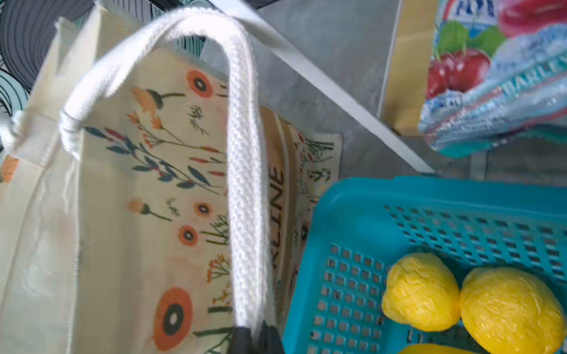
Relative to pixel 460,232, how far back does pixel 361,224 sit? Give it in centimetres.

~4.0 cm

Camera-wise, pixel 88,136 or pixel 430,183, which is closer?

pixel 88,136

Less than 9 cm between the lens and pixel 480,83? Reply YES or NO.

NO

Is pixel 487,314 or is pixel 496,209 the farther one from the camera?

pixel 487,314

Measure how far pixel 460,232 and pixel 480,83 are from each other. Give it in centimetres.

~13.7 cm

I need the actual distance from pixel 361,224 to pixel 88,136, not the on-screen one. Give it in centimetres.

~21.6 cm

